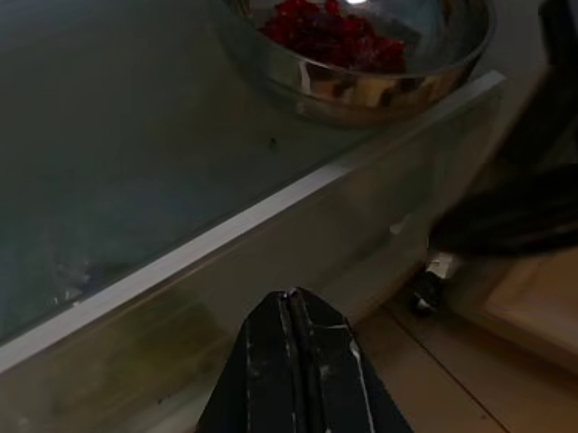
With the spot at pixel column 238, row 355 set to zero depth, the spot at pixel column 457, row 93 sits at thirty-eight centimetres.
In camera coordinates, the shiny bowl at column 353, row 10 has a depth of forty-three centimetres.
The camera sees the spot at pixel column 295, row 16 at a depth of forty-one centimetres.
